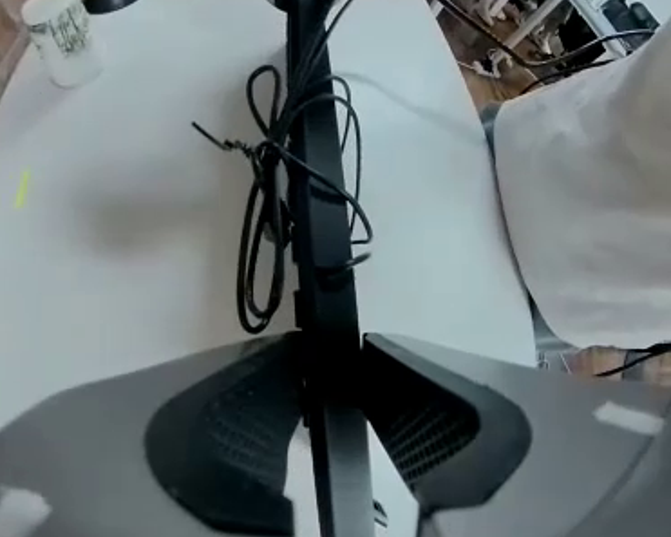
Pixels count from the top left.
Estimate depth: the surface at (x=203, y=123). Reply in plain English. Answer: Looking through the camera, the surface at (x=203, y=123) is about 0.215 meters away.
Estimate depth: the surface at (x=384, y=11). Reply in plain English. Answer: Looking through the camera, the surface at (x=384, y=11) is about 0.302 meters away.
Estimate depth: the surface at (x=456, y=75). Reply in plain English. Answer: Looking through the camera, the surface at (x=456, y=75) is about 0.326 meters away.
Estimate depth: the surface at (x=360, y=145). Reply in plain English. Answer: Looking through the camera, the surface at (x=360, y=145) is about 0.261 meters away.
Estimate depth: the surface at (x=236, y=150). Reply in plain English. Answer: Looking through the camera, the surface at (x=236, y=150) is about 0.223 meters away.
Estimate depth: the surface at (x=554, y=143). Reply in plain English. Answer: Looking through the camera, the surface at (x=554, y=143) is about 0.248 meters away.
